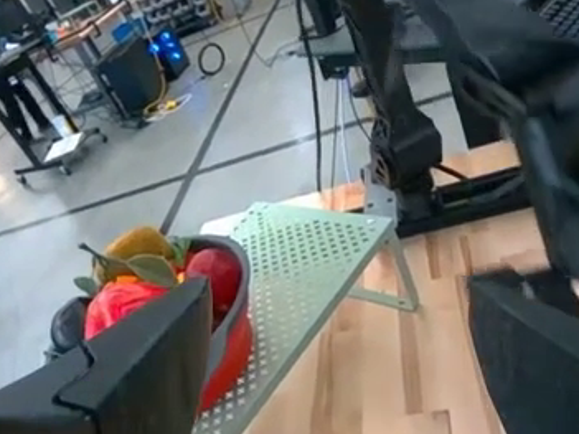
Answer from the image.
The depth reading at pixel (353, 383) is 0.6 m.
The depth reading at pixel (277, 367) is 0.5 m.
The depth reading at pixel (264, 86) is 4.2 m.
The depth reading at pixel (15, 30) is 3.8 m.
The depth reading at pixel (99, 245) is 3.1 m.
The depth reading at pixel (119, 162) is 4.0 m.
